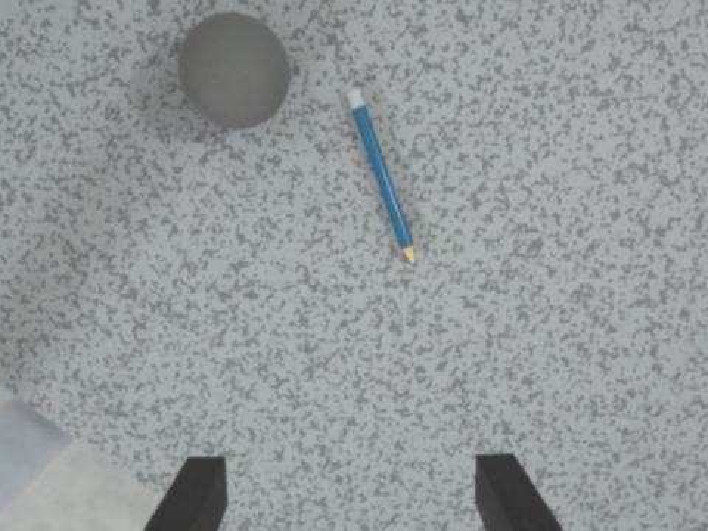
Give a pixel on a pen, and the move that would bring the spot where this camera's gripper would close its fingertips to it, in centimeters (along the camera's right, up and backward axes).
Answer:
[381, 171], offset (1.9, 10.1, -25.6)

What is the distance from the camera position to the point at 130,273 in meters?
0.369

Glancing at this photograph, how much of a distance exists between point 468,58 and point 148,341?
0.300m

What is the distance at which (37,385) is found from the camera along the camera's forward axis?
15.11 inches

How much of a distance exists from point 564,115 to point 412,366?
0.668ft

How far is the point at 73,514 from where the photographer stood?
1198mm

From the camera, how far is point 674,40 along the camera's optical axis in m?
0.346

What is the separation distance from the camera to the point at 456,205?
364 millimetres

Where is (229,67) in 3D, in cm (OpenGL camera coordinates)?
(-6.8, 10.8, -28.2)

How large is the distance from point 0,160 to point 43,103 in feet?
0.165

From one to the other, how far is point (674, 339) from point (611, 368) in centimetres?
4.9

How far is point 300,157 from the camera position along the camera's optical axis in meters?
0.356

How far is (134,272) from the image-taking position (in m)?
0.369

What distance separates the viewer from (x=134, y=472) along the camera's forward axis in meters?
0.398

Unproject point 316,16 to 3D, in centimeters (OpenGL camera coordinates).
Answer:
(-2.5, 16.3, -34.0)

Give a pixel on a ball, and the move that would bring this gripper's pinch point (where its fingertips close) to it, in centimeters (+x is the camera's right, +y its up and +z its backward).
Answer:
[233, 70], offset (-6.5, 14.5, -19.0)
